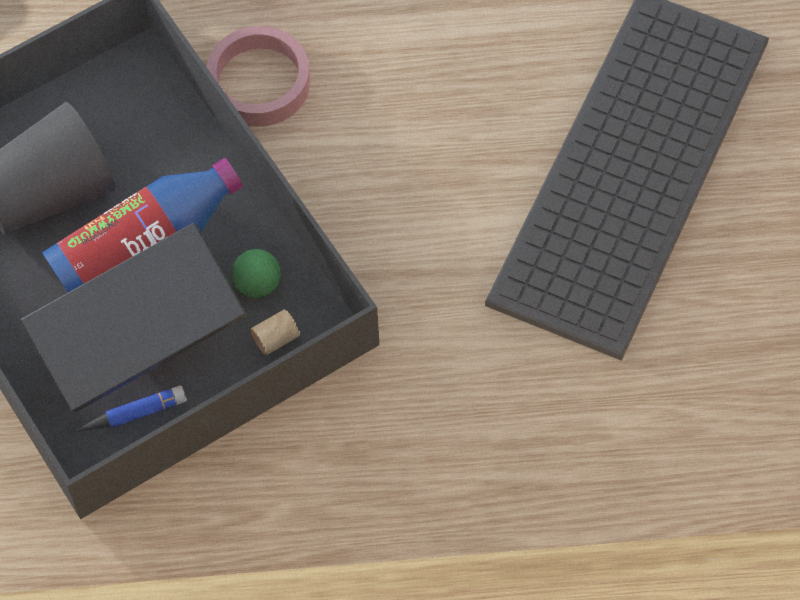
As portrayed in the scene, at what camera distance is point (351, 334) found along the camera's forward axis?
198.2 centimetres

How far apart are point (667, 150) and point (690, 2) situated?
17.4 cm

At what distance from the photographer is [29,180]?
2.025 m

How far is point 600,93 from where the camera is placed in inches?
83.81

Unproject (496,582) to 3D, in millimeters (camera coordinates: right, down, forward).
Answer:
(54, 159, 1303)

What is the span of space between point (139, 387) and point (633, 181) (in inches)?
18.78

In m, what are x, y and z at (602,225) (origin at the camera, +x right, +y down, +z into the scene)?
(0.180, -0.066, 2.067)

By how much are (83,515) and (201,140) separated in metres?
0.377

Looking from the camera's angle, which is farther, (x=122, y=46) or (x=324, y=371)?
(x=122, y=46)

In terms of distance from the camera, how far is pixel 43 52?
211.7 cm

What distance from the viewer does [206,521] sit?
6.442 feet

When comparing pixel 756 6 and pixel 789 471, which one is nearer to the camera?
pixel 789 471

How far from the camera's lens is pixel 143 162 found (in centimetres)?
211.8

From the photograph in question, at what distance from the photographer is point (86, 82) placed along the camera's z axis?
2158mm

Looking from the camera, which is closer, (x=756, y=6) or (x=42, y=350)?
(x=42, y=350)

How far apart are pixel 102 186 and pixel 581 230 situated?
0.426m

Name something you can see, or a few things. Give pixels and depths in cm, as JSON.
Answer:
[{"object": "box", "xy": [134, 317], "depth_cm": 193.5}, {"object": "keyboard", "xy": [627, 176], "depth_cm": 208.6}]

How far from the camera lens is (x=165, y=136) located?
2130 millimetres
